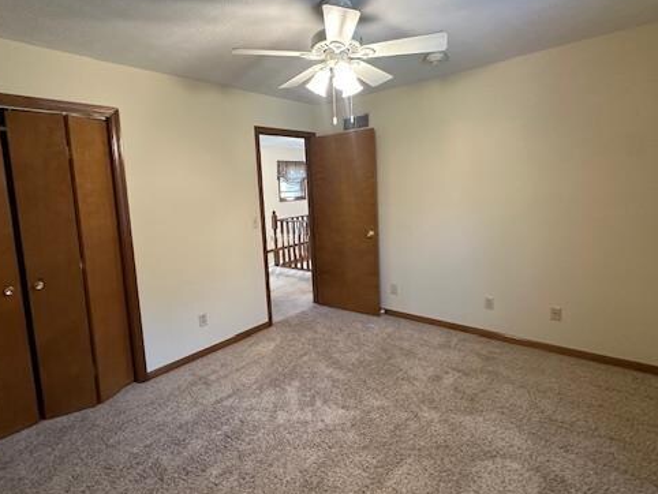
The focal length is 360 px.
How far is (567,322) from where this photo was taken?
2.96 m

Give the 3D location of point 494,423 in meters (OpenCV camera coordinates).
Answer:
(0.94, 1.00, 2.18)

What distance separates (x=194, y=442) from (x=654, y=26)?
12.5 feet

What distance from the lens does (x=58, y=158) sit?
7.03 ft

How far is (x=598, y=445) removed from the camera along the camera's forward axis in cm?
200

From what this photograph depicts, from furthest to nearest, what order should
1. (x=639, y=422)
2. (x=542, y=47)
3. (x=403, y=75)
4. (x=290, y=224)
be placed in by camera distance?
(x=290, y=224), (x=403, y=75), (x=542, y=47), (x=639, y=422)

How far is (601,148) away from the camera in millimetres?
2617

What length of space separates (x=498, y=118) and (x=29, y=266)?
3570 mm

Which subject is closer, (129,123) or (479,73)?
(129,123)

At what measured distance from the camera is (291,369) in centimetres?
285

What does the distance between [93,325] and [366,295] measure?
254 cm

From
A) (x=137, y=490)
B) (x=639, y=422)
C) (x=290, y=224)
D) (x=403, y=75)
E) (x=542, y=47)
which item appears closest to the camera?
(x=137, y=490)

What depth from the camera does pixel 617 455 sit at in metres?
1.94

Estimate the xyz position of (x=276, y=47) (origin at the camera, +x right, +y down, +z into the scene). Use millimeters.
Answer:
(-358, -1342, 2287)

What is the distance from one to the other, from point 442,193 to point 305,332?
1.88 meters

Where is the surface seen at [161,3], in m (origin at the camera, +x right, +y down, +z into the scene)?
(-0.83, -1.21, 1.64)

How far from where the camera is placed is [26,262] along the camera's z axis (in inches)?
82.6

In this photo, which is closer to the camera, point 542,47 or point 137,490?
point 137,490

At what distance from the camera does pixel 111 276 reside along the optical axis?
8.18 ft

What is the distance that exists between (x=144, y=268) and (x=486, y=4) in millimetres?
2794

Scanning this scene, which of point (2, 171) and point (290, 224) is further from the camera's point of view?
point (290, 224)

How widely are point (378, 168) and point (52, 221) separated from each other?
2.85m

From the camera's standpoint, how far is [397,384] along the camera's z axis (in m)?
2.61
